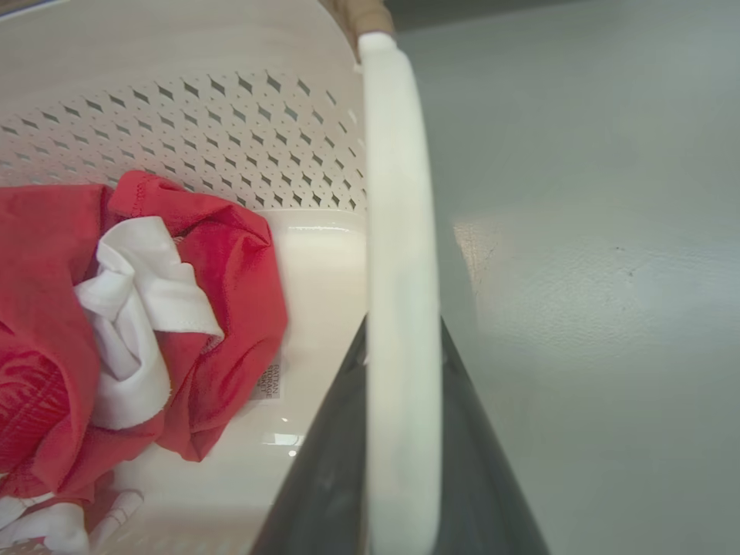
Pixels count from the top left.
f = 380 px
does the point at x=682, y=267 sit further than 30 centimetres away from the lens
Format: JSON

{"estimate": false}

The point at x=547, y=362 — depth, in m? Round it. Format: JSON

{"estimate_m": 0.19}

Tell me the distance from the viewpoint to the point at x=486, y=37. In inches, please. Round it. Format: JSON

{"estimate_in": 9}

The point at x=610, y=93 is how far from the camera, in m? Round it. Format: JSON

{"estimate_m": 0.20}

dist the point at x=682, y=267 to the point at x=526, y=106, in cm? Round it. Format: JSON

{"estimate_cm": 12}

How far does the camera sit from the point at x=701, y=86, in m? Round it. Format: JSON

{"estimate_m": 0.18}

